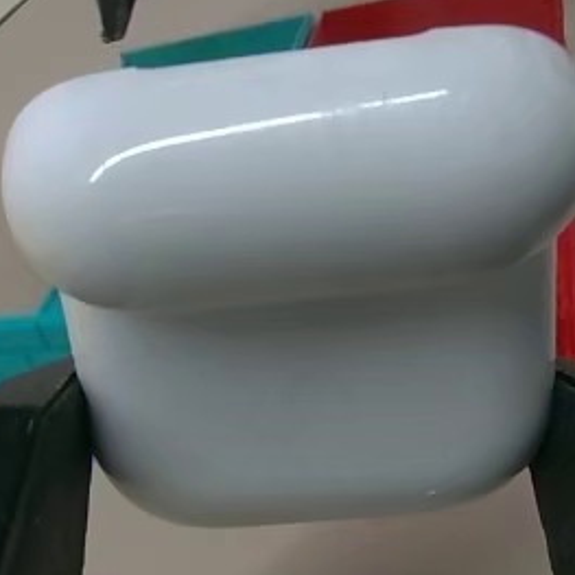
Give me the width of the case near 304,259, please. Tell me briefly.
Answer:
Just about 5cm.
